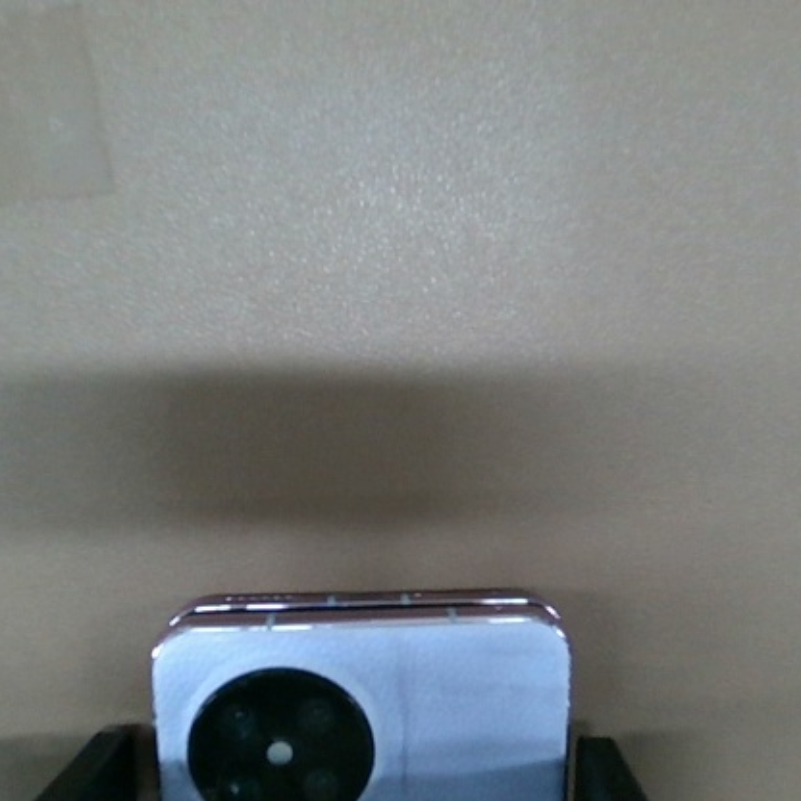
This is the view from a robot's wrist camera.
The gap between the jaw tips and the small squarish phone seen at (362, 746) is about 0.034 meters.
